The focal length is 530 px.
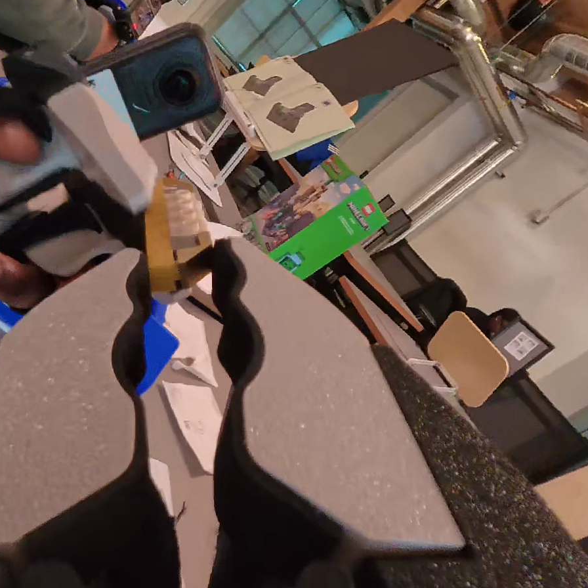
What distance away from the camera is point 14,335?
8.7 cm

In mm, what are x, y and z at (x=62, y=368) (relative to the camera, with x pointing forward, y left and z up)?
(82, 39, -12)

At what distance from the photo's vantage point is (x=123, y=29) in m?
0.88

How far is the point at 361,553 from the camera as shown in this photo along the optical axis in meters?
0.07

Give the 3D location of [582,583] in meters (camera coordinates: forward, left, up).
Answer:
(0.067, -0.031, -0.032)

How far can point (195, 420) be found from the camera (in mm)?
574

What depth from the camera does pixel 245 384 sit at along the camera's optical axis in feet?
0.28

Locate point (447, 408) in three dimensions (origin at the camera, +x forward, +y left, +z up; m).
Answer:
(0.088, -0.022, -0.018)

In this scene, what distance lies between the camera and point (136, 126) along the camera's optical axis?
0.26 m

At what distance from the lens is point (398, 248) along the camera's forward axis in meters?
3.63

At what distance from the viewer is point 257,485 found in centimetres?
7.0

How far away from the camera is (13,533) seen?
5.8 centimetres
